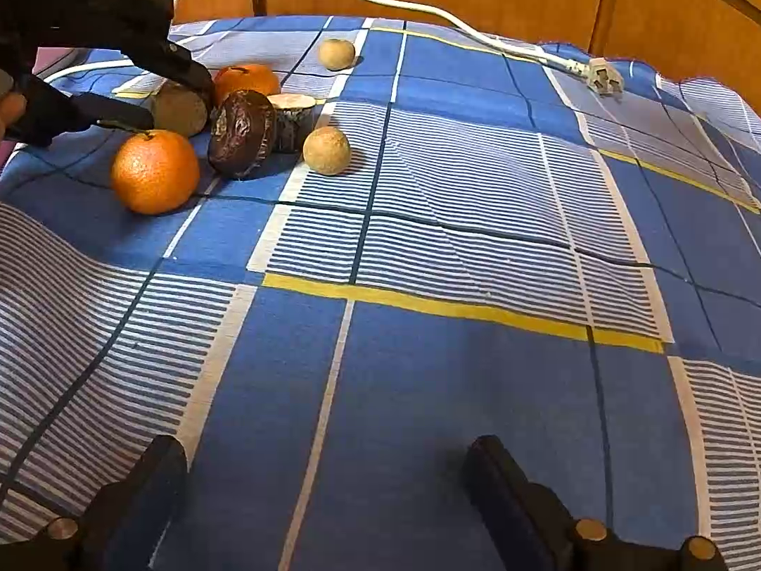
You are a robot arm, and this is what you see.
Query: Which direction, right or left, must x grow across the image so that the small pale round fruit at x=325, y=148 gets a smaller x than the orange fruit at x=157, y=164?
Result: left
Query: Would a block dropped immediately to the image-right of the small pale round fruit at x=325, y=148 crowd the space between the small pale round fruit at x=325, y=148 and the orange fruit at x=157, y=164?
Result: no
